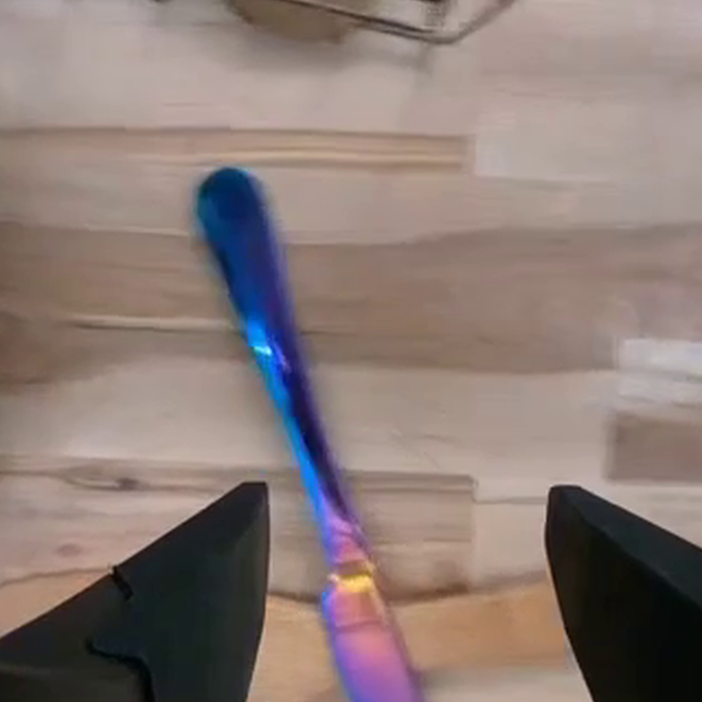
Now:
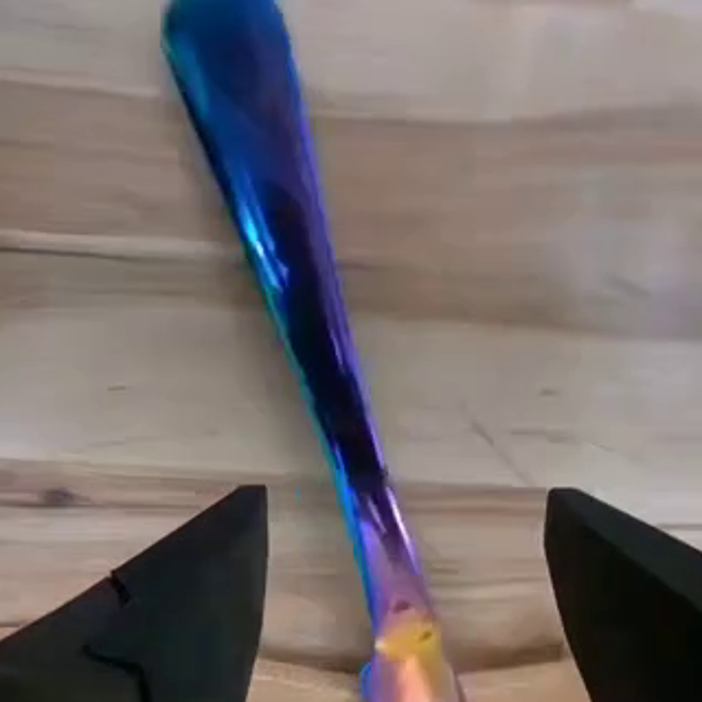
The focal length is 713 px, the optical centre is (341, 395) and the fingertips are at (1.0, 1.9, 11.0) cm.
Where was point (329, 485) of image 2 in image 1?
[299, 477]
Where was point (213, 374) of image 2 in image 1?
[224, 402]
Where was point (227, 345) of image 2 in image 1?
[232, 385]
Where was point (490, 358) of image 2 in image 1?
[402, 389]
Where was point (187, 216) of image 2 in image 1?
[206, 304]
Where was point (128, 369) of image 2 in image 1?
[172, 401]
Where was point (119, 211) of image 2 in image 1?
[165, 303]
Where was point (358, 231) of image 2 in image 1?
[312, 311]
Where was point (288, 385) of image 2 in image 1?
[273, 411]
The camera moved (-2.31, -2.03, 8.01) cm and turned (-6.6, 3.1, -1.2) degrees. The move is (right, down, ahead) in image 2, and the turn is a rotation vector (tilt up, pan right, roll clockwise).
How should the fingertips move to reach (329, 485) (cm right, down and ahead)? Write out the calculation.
In image 1: (299, 477)
Lens distortion: small
Corrected for the turn = (299, 477) rotated by (6.6, -3.1, 1.2) degrees = (260, 393)
Shift in y = 393 - 485 = -92 px
Pixels from centre = 393 - 395 = -2 px
Depth = (focal length · move down - pixels from centre · move ahead) / shift = (713 · (-2.03) - (-2) · 8.01) / (-92) = (-1447.39 - (-16.02)) / (-92) = -1431.37 / (-92) = 15.6 cm
Right of the camera = (x - centre x) · depth / focal length = (329 - 341) · 15.6 / 713 = -0.3 cm
Down from the camera = (y - centre y) · depth / focal length = (485 - 395) · 15.6 / 713 = 2.0 cm
Offset = (right, down, depth) - fingertips = (-0.3, 2.0, 15.6) - (1.0, 1.9, 11.0) = (-1.3, 0.1, 4.6) cm
Is that point where the fingertips would close? no
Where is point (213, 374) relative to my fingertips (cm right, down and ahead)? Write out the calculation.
In image 1: (224, 402)
Lens distortion: small
Corrected for the turn = (224, 402) rotated by (6.6, -3.1, 1.2) degrees = (184, 316)
Shift in y = 316 - 374 = -58 px
Pixels from centre = 316 - 395 = -79 px
Depth = (focal length · move down - pixels from centre · move ahead) / shift = (713 · (-2.03) - (-79) · 8.01) / (-58) = (-1447.39 - (-632.79)) / (-58) = -814.6 / (-58) = 14.0 cm
Right of the camera = (x - centre x) · depth / focal length = (213 - 341) · 14.0 / 713 = -2.5 cm
Down from the camera = (y - centre y) · depth / focal length = (374 - 395) · 14.0 / 713 = -0.4 cm
Offset = (right, down, depth) - fingertips = (-2.5, -0.4, 14.0) - (1.0, 1.9, 11.0) = (-3.5, -2.3, 3.0) cm
Is that point where the fingertips would close? no
